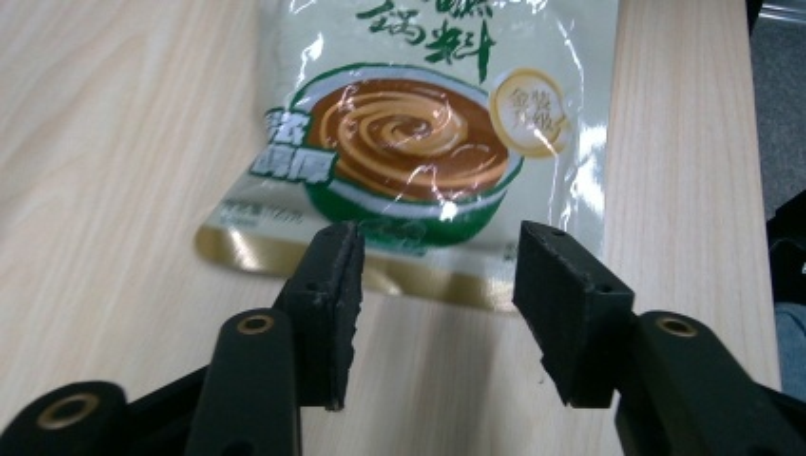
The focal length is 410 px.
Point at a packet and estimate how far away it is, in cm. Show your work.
Location: (434, 99)
Edge pixels: (268, 135), (603, 158)
Span in pixels = √((603 - 268)² + (158 - 135)²) = 336 px
Physical span ≈ 11.1 cm
Depth = focal length · physical span / span in pixels = 410 · 11.1 / 336 = 13.5 cm
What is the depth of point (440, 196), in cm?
12.4
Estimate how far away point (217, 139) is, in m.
0.147
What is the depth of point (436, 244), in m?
0.125
